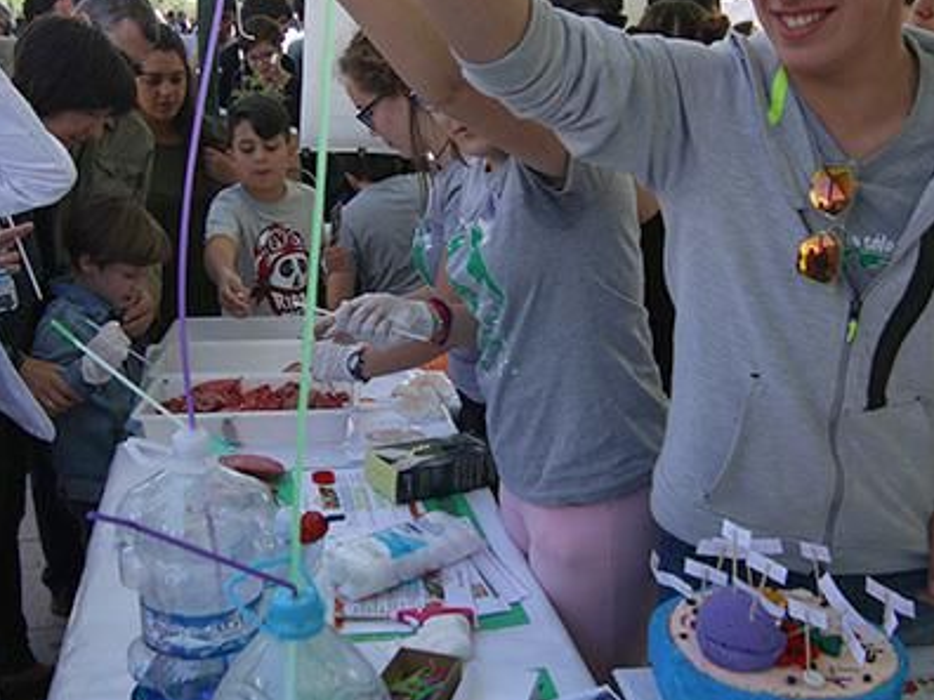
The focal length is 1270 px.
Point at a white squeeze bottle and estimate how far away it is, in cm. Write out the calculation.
Location: (397, 555)
Edge pixels: (319, 576), (479, 531)
Apparent span = √((479 − 319)² + (576 − 531)²) = 166 px
Actual span ≈ 19.9 cm
Distance from the camera = focal length × actual span / apparent span = 1270 × 19.9 / 166 = 152.2 cm
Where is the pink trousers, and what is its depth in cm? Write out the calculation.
Location: (593, 571)
Edge pixels: (560, 505), (637, 663)
Apparent span = √((637 − 560)² + (663 − 505)²) = 176 px
Actual span ≈ 22.2 cm
Distance from the camera = focal length × actual span / apparent span = 1270 × 22.2 / 176 = 160.2 cm
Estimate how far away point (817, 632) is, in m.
1.17
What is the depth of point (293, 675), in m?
0.96
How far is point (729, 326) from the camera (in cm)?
125.8
